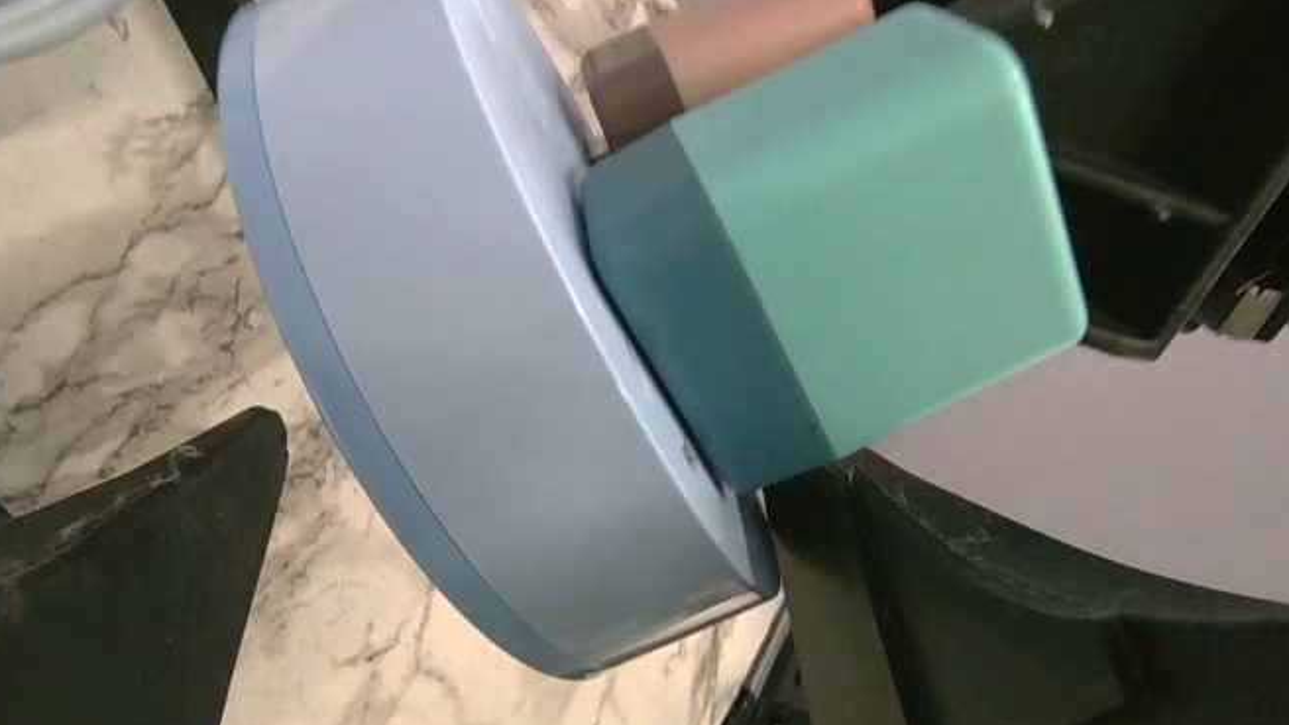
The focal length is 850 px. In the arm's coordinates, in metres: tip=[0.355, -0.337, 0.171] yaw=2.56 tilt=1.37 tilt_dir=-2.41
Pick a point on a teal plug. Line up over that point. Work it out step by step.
Teal plug: pixel (826, 228)
Going straight down, the gripper lands at: (100, 510)
Error right in the picture ~ -0.036 m (measured in the arm's xy plane; from this camera angle, the point appears right of the landing spot)
Error up in the picture ~ 0.002 m
Picture right, in the arm's axes = (cos(yaw), sin(yaw)) = (cos(2.56), sin(2.56)) = (-0.836, 0.549)
Picture up, in the arm's axes = (-sin(yaw), cos(yaw)) = (-0.549, -0.836)
Move = error right * picture right + error up * picture up = -0.036 * (-0.836, 0.549) + 0.002 * (-0.549, -0.836) = (0.029, -0.021) m
Goal = tip + move = (0.355, -0.337) + (0.029, -0.021) = (0.384, -0.358) m
Distance to move = sqrt(0.029**2 + (-0.021)**2) = 0.036 m
Lined up before moving (within 0.02 m)? 0.036 >= 0.02, so no
